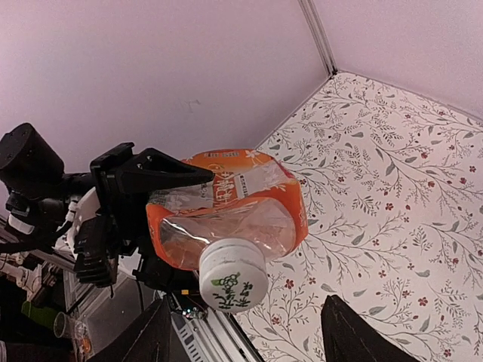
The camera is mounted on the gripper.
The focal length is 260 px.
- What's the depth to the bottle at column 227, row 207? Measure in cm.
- From the viewpoint of this photo, the bottle at column 227, row 207 is 15.7 cm away.
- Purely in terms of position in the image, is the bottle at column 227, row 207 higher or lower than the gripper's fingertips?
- The bottle at column 227, row 207 is higher in the image.
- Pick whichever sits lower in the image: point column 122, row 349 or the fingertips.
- In the image, point column 122, row 349 appears lower than the fingertips.
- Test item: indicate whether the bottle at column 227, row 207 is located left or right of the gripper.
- To line up with the bottle at column 227, row 207, the gripper must shift left.
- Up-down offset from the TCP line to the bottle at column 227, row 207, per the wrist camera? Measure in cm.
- The gripper-frame vertical offset from the gripper line to the bottle at column 227, row 207 comes out to 0.5 cm up.
